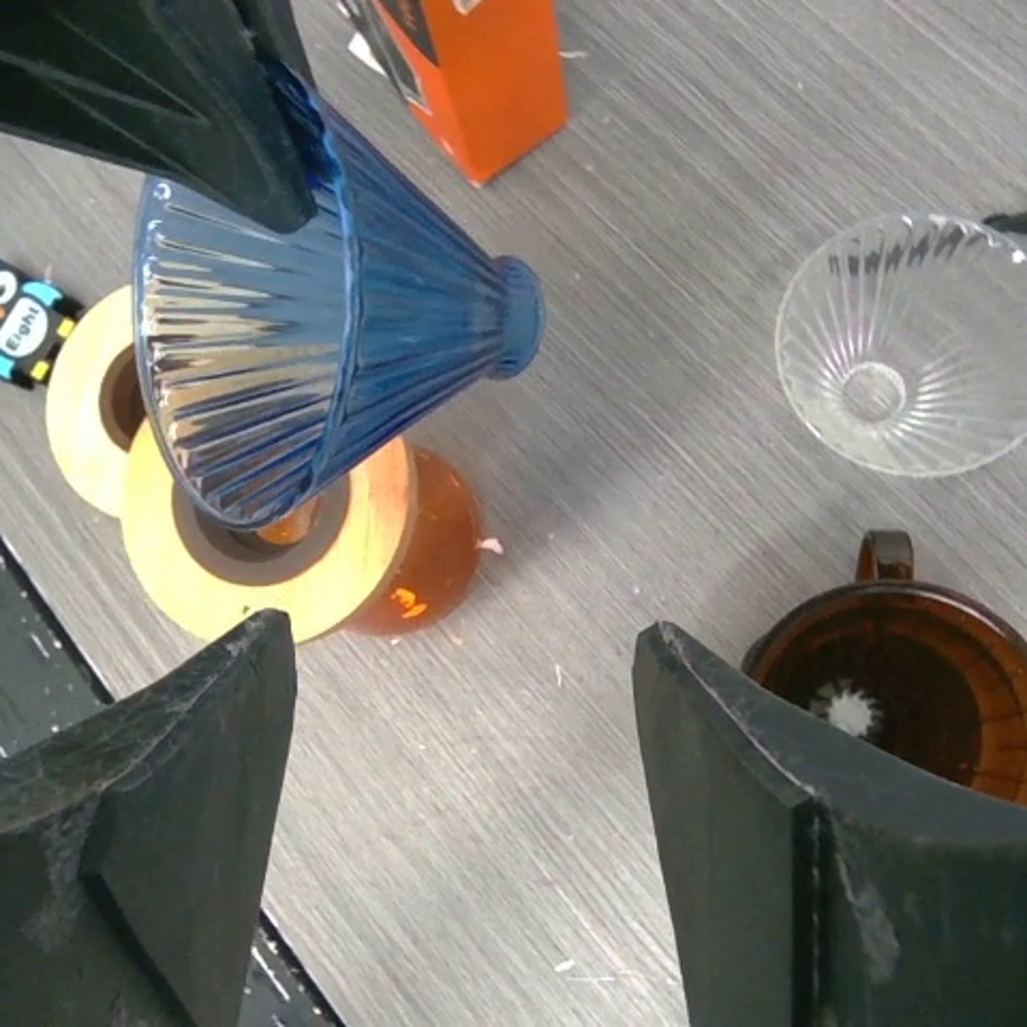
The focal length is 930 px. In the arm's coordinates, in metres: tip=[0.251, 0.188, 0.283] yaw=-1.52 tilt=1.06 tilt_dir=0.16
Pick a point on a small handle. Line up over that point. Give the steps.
Small handle: at (886, 555)
Where the gripper would land: (583, 669)
Offset right in the image ≈ 0.113 m
Offset up in the image ≈ 0.037 m
Image right, in the arm's axes = (cos(yaw), sin(yaw)) = (cos(-1.52), sin(-1.52)) = (0.051, -0.999)
Image up, in the arm's axes = (-sin(yaw), cos(yaw)) = (0.999, 0.051)
Move = offset right * image right + offset up * image up = 0.113 * (0.051, -0.999) + 0.037 * (0.999, 0.051) = (0.043, -0.111) m
Target = tip + move = (0.251, 0.188) + (0.043, -0.111) = (0.294, 0.077) m
Distance to move = sqrt(0.043^2 + (-0.111)^2) = 0.119 m
Already lined up (within 0.02 m)? 0.119 >= 0.02, so no
